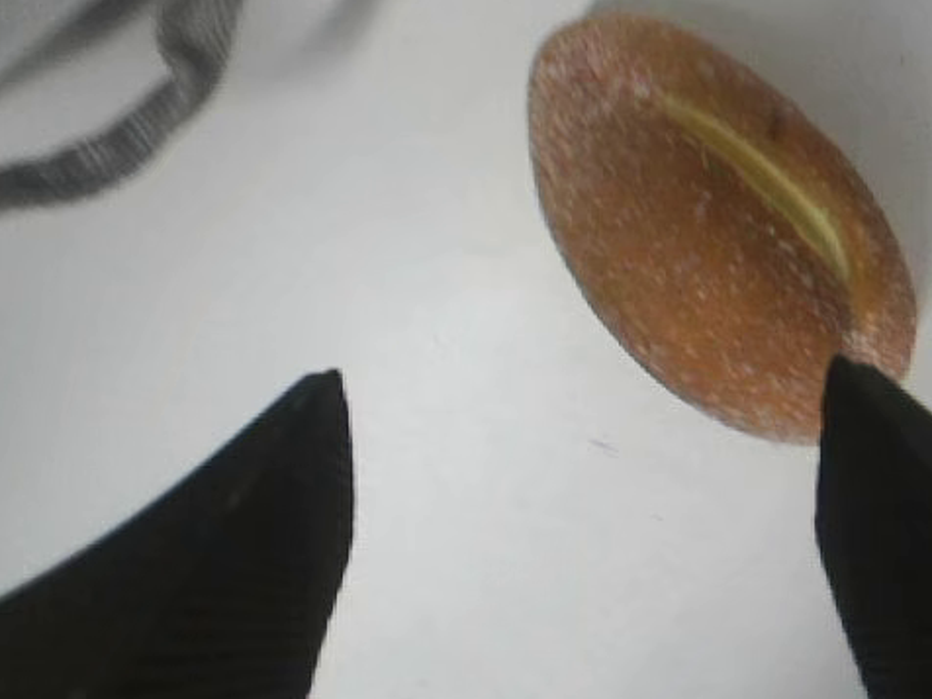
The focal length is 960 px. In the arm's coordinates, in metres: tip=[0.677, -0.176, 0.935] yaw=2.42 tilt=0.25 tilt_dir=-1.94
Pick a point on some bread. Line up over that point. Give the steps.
Bread: at (723, 222)
Where the gripper would land: (611, 280)
Gap right in the image ~ 0.023 m
Gap up in the image ~ 0.013 m
Image right, in the arm's axes = (cos(yaw), sin(yaw)) = (cos(2.42), sin(2.42)) = (-0.751, 0.661)
Image up, in the arm's axes = (-sin(yaw), cos(yaw)) = (-0.661, -0.751)
Move = gap right * image right + gap up * image up = 0.023 * (-0.751, 0.661) + 0.013 * (-0.661, -0.751) = (-0.026, 0.005) m
Goal = tip + move = (0.677, -0.176) + (-0.026, 0.005) = (0.651, -0.171) m
Distance to move = sqrt((-0.026)**2 + 0.005**2) = 0.026 m
Lined up to begin with (within 0.02 m)? 0.026 >= 0.02, so no
